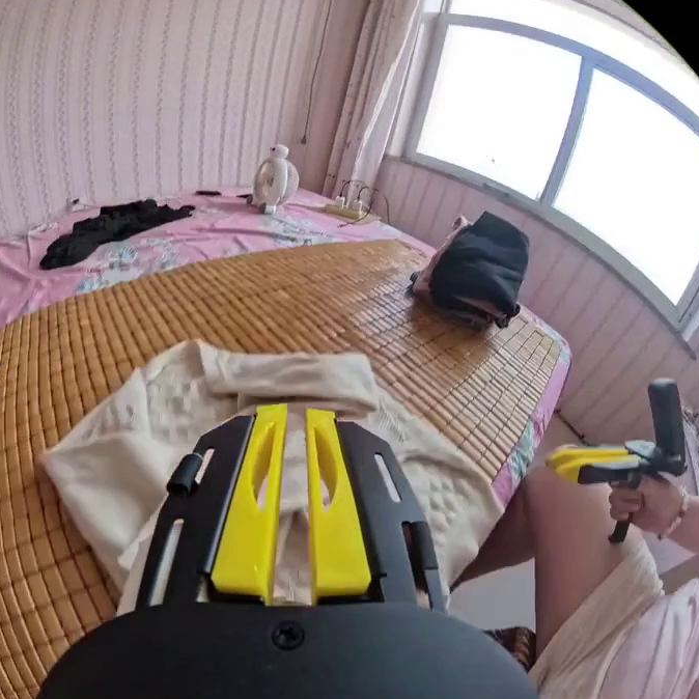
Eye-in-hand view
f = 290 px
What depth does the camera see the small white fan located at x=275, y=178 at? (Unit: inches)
roughly 48 inches

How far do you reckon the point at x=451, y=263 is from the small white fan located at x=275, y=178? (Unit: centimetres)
roughly 93 centimetres

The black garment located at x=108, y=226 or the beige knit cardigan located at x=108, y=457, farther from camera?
the black garment

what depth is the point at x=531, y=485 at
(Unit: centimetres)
roughly 46 centimetres

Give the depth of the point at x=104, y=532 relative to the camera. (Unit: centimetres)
roughly 19 centimetres

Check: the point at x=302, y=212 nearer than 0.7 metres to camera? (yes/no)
no

